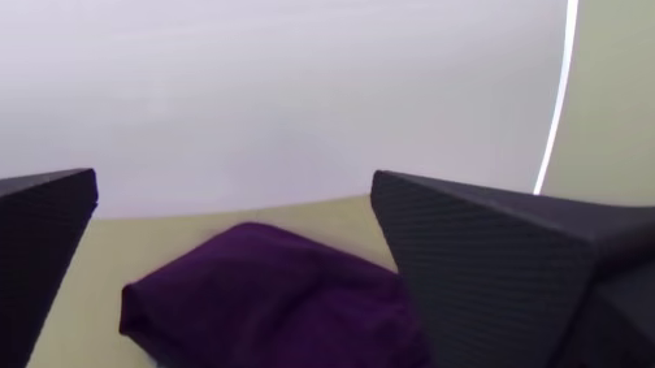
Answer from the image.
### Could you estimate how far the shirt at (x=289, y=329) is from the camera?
About 365mm

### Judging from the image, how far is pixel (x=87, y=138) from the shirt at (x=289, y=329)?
About 446mm

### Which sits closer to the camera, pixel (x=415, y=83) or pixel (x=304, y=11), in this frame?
Pixel (x=304, y=11)

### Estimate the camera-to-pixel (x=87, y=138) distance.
About 604mm

